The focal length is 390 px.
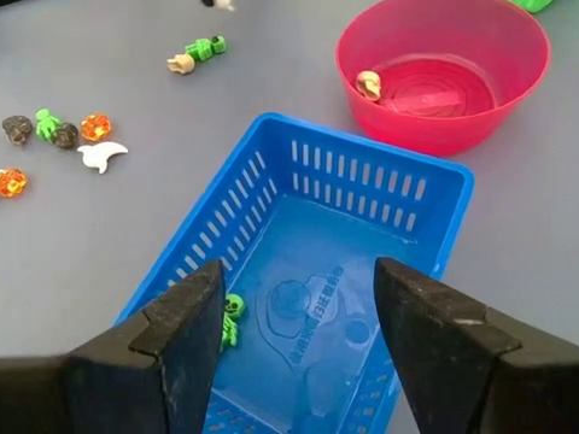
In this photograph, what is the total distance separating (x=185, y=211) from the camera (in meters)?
0.260

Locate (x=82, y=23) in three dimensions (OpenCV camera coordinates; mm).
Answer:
(-222, -208, 402)

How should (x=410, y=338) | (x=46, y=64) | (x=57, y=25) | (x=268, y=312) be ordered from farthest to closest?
(x=57, y=25) > (x=46, y=64) > (x=268, y=312) > (x=410, y=338)

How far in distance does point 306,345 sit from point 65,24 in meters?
0.425

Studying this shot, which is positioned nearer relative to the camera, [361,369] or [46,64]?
[361,369]

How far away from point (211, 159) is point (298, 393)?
16.7cm

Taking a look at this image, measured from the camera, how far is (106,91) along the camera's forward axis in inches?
13.28

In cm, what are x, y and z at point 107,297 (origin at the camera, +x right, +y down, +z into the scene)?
(-11.2, 5.0, 23.4)

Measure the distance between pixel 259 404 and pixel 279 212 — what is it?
0.362 ft

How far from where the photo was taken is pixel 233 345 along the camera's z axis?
0.203 meters

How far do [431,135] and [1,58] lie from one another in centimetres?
43.2

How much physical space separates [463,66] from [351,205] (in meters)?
0.144

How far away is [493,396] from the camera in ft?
0.204

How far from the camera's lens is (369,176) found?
0.210m

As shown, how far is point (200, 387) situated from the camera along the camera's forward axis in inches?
3.13

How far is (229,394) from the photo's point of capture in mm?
195

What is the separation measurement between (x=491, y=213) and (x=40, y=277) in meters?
0.284

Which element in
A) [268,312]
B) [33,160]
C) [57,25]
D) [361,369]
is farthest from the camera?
[57,25]

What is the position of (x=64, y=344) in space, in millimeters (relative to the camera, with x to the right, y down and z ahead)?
(-133, 76, 221)

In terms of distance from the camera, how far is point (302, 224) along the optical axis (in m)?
0.241

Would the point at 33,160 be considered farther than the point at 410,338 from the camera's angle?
Yes

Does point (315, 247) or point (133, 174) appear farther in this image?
point (133, 174)

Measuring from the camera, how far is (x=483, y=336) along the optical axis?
6.6 centimetres
